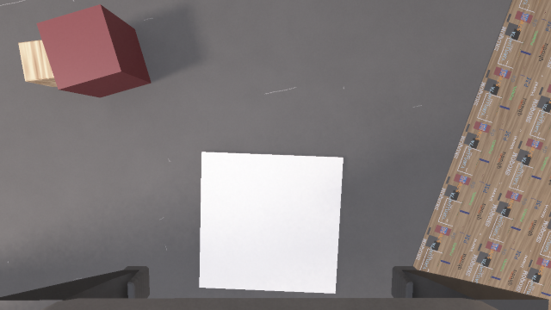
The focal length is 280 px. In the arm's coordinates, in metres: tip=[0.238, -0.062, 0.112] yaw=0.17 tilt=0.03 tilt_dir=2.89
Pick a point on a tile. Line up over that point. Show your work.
Tile: pixel (269, 221)
Going straight down, the gripper lands at: (274, 220)
Gap right in the image ≈ -0.003 m
Gap up in the image ≈ -0.001 m
Image right, in the arm's axes = (cos(yaw), sin(yaw)) = (cos(0.17), sin(0.17)) = (0.986, 0.169)
Image up, in the arm's axes = (-sin(yaw), cos(yaw)) = (-0.169, 0.986)
Move = gap right × image right + gap up × image up = -0.003 × (0.986, 0.169) + (-0.001) × (-0.169, 0.986) = (-0.003, -0.001) m
Target = tip + move = (0.238, -0.062) + (-0.003, -0.001) = (0.235, -0.063) m
Distance to move = √((-0.003)² + (-0.001)²) = 0.003 m
Lined up already (within 0.02 m)? 0.003 < 0.02, so yes
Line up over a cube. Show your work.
Cube: pixel (93, 52)
Going straight down, the gripper lands at: (274, 220)
Gap right in the image ≈ -0.108 m
Gap up in the image ≈ 0.113 m
Image right, in the arm's axes = (cos(yaw), sin(yaw)) = (cos(0.17), sin(0.17)) = (0.986, 0.169)
Image up, in the arm's axes = (-sin(yaw), cos(yaw)) = (-0.169, 0.986)
Move = gap right × image right + gap up × image up = -0.108 × (0.986, 0.169) + 0.113 × (-0.169, 0.986) = (-0.126, 0.093) m
Target = tip + move = (0.238, -0.062) + (-0.126, 0.093) = (0.112, 0.031) m
Distance to move = √((-0.126)² + 0.093²) = 0.157 m
Lined up already (within 0.02 m)? 0.157 ≥ 0.02, so no
